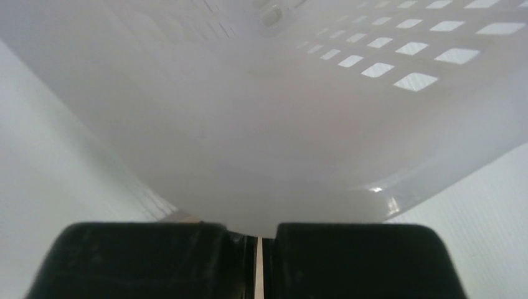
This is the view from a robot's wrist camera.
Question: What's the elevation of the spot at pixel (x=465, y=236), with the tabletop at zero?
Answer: 0.0 inches

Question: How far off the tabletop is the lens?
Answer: 5.9 inches

